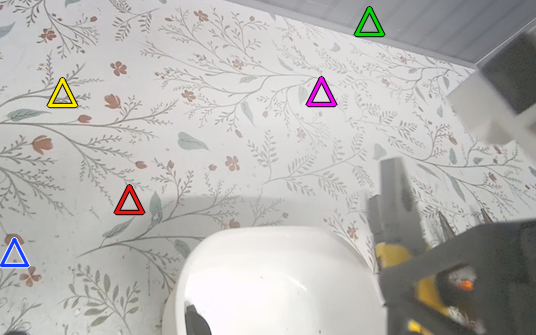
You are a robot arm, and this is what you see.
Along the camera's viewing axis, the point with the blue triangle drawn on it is twenty-four centimetres out.
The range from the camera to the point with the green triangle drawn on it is sixty-seven centimetres.
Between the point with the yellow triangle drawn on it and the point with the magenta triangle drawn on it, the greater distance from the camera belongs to the point with the magenta triangle drawn on it.
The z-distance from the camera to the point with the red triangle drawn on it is thirty centimetres.
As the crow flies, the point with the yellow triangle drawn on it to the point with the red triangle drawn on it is eleven centimetres.
